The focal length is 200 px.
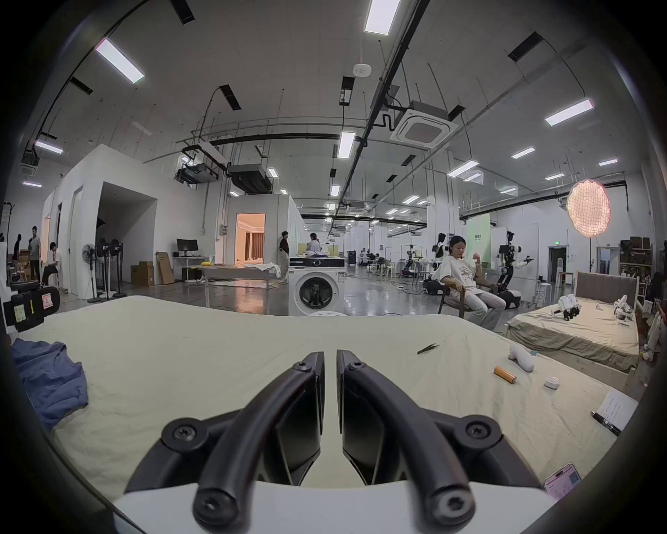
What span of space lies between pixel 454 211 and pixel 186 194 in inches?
372.71

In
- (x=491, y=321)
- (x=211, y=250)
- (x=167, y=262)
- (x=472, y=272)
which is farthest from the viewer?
(x=211, y=250)

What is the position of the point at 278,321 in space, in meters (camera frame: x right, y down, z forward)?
(-0.245, 0.239, 0.836)

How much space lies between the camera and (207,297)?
2.08 m

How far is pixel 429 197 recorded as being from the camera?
22.239 feet

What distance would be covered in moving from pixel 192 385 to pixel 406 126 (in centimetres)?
416.2

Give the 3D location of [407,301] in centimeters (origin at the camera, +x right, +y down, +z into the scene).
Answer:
(153.7, 71.1, 391.4)

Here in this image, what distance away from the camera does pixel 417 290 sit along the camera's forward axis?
532.7cm

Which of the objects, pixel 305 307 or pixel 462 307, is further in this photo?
pixel 305 307

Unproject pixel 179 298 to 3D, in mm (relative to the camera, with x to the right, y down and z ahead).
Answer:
(-3096, 610, 3136)

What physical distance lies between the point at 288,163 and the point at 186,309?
28.054 ft

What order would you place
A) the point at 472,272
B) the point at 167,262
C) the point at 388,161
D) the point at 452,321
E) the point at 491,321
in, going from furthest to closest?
the point at 388,161, the point at 167,262, the point at 472,272, the point at 491,321, the point at 452,321

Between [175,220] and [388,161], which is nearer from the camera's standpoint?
[175,220]

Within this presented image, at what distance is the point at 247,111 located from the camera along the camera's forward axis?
4.42m

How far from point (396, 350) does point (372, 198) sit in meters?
8.84

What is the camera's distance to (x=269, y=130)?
541.5 centimetres

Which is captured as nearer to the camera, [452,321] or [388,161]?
[452,321]

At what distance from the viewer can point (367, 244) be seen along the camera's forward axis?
8.03m

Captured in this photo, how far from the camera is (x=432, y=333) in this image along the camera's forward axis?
0.70 metres

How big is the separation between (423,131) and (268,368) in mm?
4204

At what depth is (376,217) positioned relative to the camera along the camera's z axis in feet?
26.91

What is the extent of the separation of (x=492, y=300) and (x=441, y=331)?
57.94 inches

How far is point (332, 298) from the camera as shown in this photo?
2095 mm
